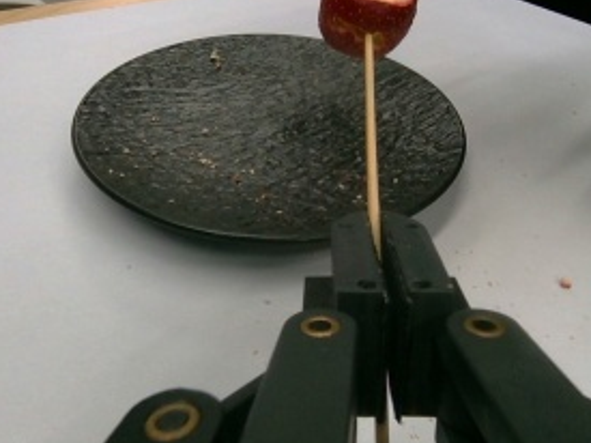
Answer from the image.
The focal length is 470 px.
> Point (514, 52) is less than 200 millimeters from camera, true? Reply YES or NO.
NO
> What's the distance between point (510, 304) and point (166, 162)? Give it in millimetres. A rough figure will do. Leave out the unit.
173
> Do you see a plate anywhere? Reply YES or NO.
YES
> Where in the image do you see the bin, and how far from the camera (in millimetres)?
No bin in view
